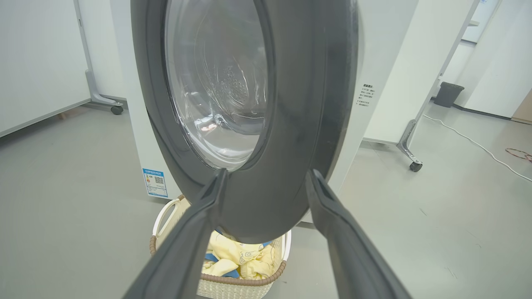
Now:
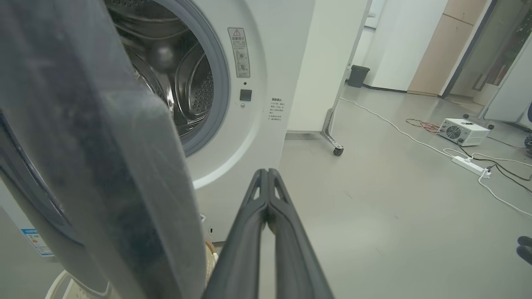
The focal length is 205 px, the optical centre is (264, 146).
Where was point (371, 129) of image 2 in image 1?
[459, 152]
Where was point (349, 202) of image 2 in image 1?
[423, 218]
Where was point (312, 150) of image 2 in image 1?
[384, 161]
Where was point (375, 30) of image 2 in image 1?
[475, 44]
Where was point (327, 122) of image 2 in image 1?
[407, 134]
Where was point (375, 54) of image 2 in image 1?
[473, 72]
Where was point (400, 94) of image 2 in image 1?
[501, 120]
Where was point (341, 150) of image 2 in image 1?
[419, 166]
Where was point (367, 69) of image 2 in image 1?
[461, 88]
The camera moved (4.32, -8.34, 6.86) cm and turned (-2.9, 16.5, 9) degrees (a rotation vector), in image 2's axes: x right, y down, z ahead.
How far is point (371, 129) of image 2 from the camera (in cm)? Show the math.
Same point in image 1: (459, 152)
Lens distortion: too large to triangulate
Depth by eye ≈ 167.0 cm
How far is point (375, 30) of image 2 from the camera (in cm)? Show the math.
Same point in image 1: (475, 44)
Lens distortion: too large to triangulate
Depth by eye ≈ 315.1 cm
